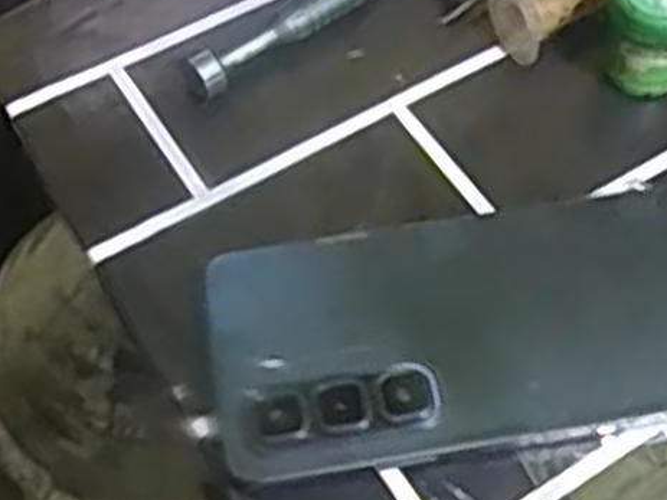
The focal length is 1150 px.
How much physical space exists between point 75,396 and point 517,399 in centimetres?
58.1

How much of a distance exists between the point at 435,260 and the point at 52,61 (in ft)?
0.523

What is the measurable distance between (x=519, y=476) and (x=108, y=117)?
190 millimetres

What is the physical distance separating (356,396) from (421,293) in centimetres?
3.9

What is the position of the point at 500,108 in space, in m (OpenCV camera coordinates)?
(0.060, -0.050, 0.406)

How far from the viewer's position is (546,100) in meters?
0.409

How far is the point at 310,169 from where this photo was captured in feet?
1.290

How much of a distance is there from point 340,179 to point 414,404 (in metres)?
0.093

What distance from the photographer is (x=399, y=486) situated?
33.1cm

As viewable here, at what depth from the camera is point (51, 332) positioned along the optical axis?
0.869 m

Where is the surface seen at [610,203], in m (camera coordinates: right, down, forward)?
(0.088, -0.015, 0.366)

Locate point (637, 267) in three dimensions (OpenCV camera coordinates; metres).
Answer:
(0.094, 0.005, 0.354)

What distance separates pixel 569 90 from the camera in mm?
410

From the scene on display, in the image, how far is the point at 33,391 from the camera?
89.7 cm

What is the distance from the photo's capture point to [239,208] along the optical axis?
38.5cm

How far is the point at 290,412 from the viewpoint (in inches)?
13.03

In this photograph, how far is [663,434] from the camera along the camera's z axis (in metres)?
0.330
